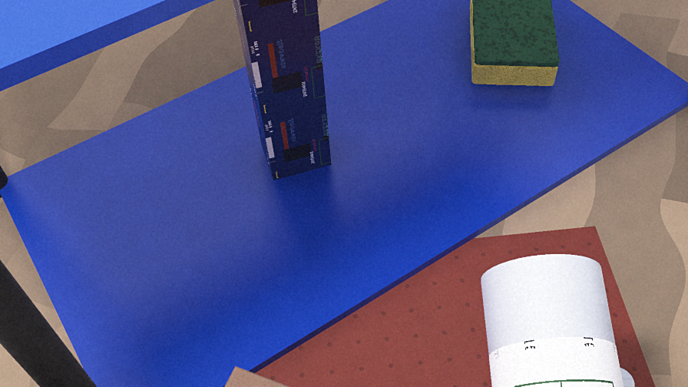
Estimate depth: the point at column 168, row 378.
46.3 cm
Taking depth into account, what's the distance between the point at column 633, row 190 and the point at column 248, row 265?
29.2 cm
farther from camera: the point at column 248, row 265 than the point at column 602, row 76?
no
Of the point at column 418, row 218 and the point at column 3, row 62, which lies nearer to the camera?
the point at column 3, row 62
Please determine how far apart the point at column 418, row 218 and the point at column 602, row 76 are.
21.7 cm
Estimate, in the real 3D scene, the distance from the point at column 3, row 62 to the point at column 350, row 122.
38.0 cm
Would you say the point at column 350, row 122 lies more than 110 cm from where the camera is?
no
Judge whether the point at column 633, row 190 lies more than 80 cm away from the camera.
no
